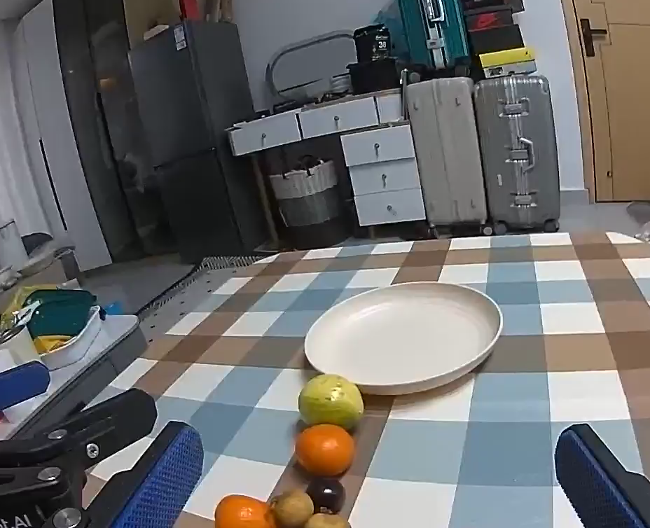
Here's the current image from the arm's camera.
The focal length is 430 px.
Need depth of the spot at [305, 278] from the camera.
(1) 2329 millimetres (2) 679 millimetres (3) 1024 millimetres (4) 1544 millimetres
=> 2
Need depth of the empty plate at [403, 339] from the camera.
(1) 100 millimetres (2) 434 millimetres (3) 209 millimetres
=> 2
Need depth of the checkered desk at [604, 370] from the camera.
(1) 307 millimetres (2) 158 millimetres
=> 1
